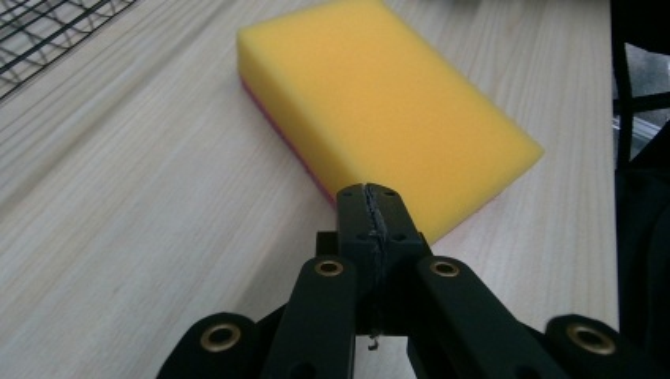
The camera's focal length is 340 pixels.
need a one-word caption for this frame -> Sponge
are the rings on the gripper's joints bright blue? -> No, the rings on the gripper's joints are brass-coloured.
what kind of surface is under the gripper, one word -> Table
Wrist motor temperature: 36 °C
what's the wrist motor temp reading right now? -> The wrist motor temperature reads 36 °C.
How far is the sponge near (387, 111) from where the picture was taken? (Unit: cm) -> 13.8
How far back from the lens is the point at (250, 32)? (Unit: cm) -> 14.5
What depth does the camera see the point at (152, 202) at? (Unit: cm) -> 13.0
The point at (89, 150) or the point at (239, 68): which one is nearer the camera? -> point at (89, 150)
